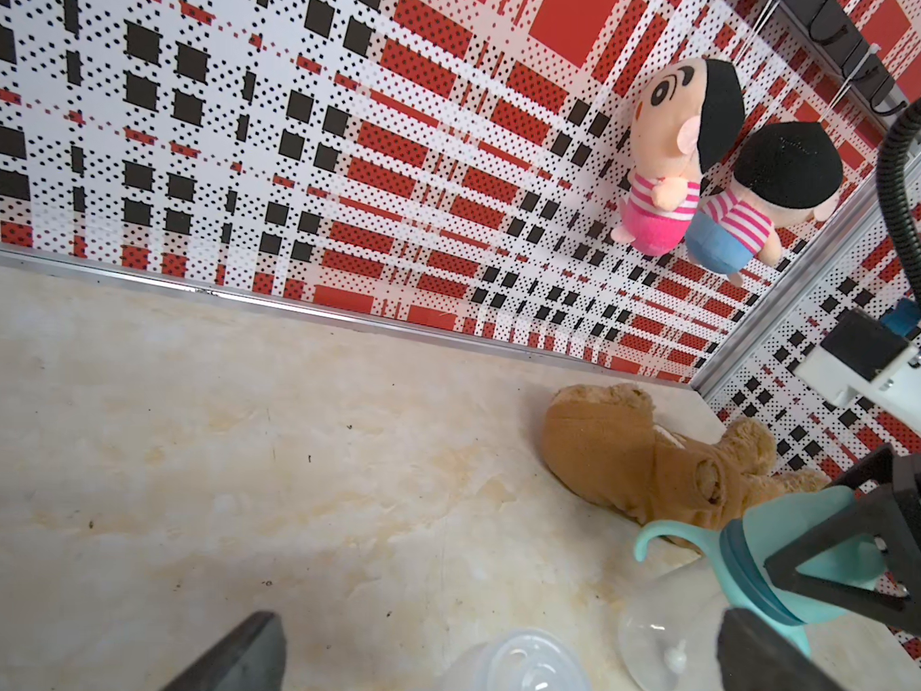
remaining stroke from the jaw tips to the brown plush toy at (637, 459) - 288 mm
the brown plush toy at (637, 459) sideways correction - right: 131 mm
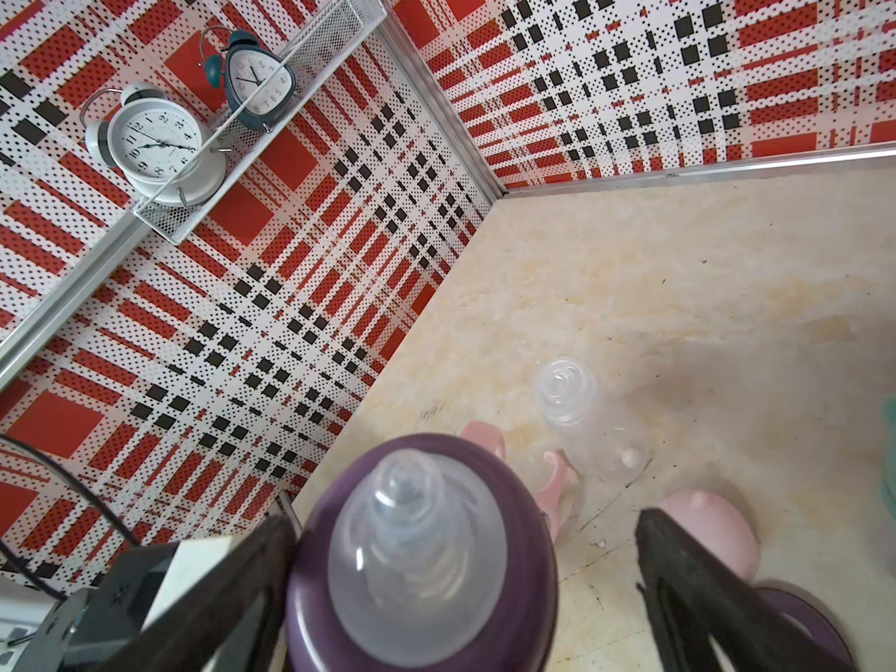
the purple collar at (531, 587) sideways correction - right: 15 mm
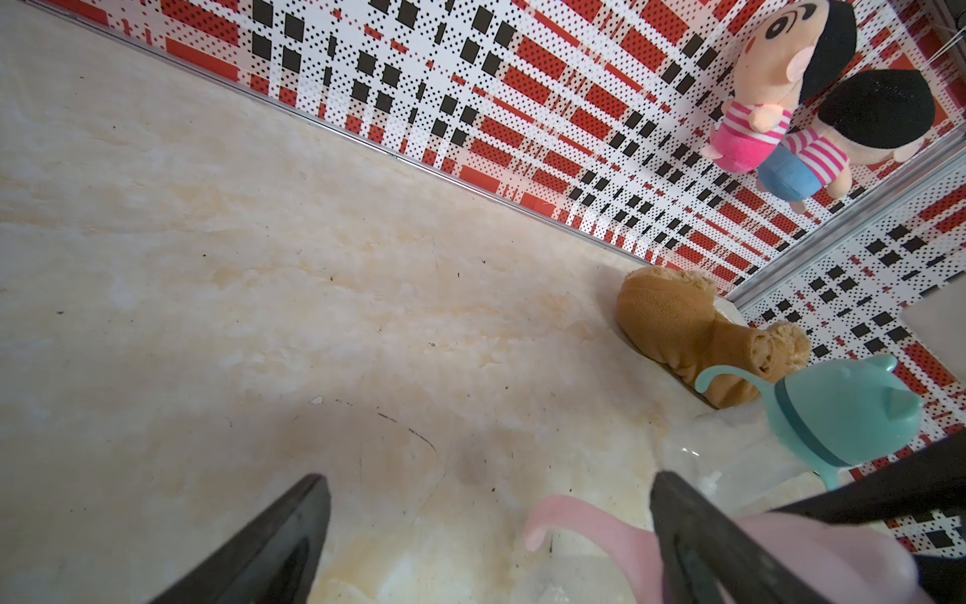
the mint cap at (847, 413) sideways correction - right: 252 mm
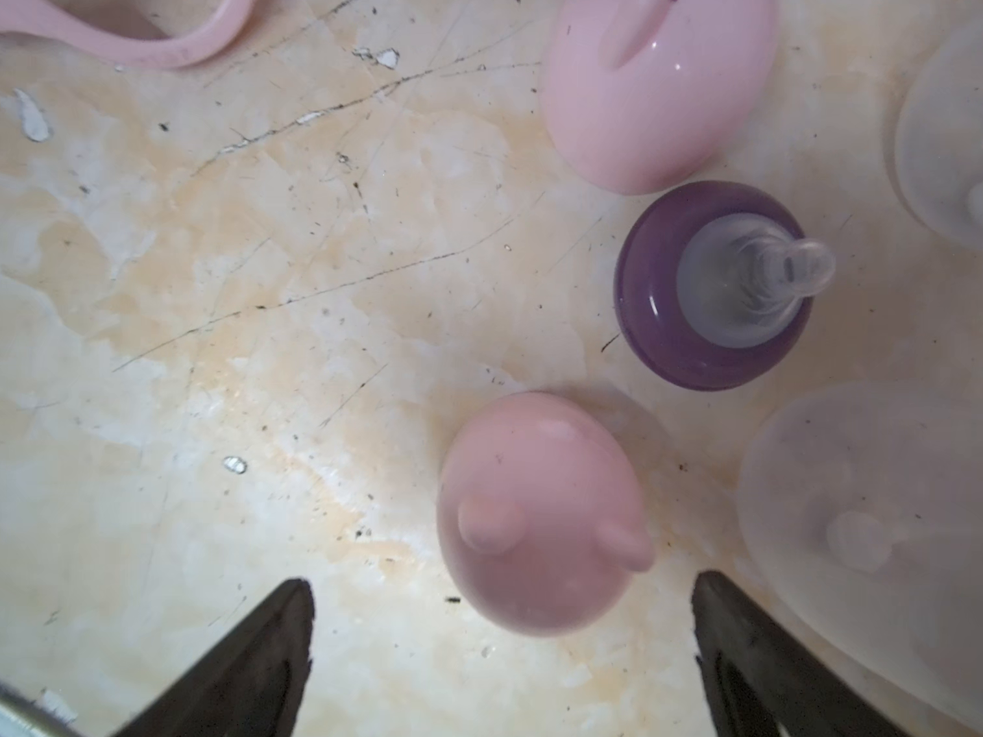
the collar at (712, 287) sideways correction - right: 67 mm
